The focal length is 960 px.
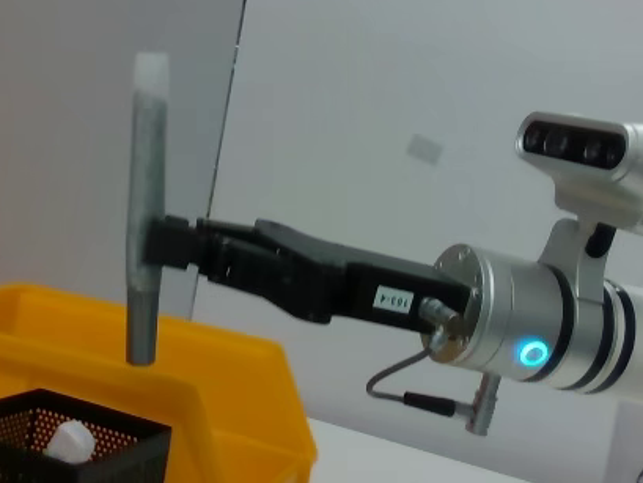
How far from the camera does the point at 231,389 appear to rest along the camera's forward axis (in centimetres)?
58.0

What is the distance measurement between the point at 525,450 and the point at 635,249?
0.663 feet

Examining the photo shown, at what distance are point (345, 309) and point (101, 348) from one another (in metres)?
0.226

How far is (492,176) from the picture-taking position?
2.840 feet

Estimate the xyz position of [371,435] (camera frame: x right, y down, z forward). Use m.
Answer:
(0.047, 0.181, 0.905)

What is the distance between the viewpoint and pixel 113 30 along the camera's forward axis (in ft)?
2.369

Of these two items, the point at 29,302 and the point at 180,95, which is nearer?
the point at 29,302

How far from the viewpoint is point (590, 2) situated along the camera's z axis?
0.837 meters

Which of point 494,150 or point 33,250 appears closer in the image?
point 33,250

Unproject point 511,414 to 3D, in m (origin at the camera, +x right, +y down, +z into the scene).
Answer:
(0.169, 0.154, 0.871)

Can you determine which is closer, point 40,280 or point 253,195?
point 40,280

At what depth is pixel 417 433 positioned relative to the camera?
2.932 feet

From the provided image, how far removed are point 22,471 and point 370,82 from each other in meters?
0.607

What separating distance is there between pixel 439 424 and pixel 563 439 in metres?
0.108

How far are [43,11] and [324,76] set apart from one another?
1.076 ft

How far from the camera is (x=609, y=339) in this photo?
0.463 meters

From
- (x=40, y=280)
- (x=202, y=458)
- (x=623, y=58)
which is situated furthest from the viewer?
(x=623, y=58)

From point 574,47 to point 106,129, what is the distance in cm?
40.9

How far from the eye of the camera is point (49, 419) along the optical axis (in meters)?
0.434

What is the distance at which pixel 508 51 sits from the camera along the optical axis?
0.857 meters

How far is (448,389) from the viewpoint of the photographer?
885mm

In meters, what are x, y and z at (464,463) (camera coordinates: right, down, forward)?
(0.123, 0.191, 0.839)

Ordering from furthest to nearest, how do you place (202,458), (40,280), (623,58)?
(623,58)
(40,280)
(202,458)
